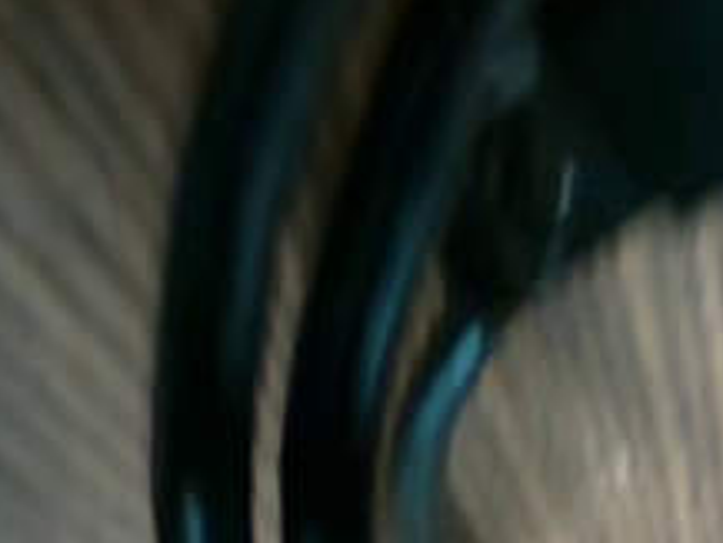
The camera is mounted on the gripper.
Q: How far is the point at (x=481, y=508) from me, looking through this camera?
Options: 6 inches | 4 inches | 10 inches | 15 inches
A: 4 inches
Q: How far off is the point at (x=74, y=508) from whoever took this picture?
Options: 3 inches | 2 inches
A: 3 inches
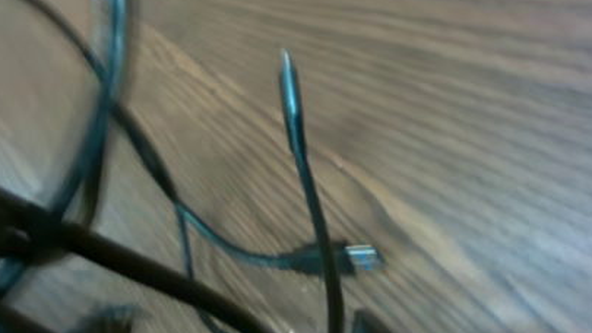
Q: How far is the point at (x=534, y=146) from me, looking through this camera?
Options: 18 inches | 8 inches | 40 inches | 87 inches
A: 8 inches
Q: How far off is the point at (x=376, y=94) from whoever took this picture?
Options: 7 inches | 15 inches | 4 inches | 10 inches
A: 10 inches
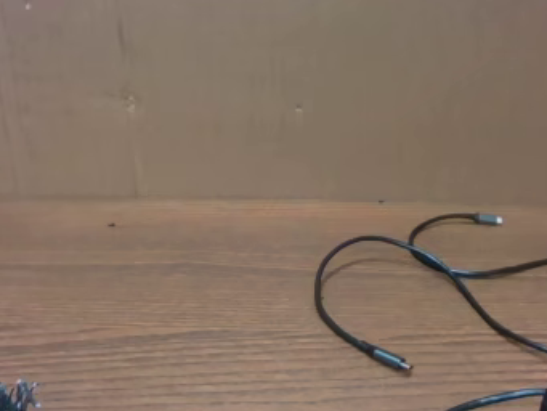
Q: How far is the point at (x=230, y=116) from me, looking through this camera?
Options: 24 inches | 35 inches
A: 24 inches
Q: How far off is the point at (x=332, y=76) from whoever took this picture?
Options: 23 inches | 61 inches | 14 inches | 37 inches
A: 23 inches
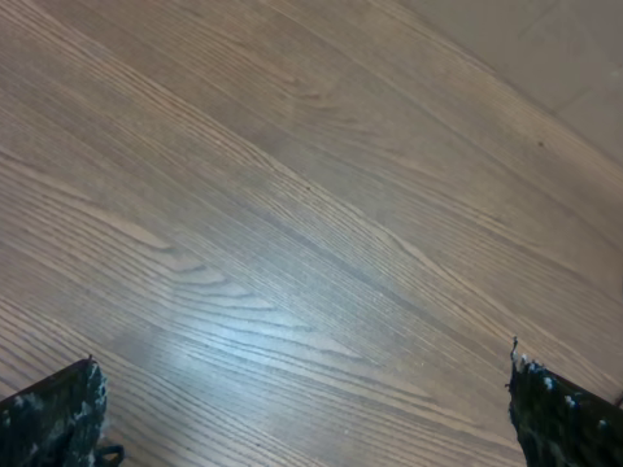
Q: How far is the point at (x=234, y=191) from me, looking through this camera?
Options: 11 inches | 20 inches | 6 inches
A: 20 inches
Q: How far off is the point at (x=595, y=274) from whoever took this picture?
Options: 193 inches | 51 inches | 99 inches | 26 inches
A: 26 inches
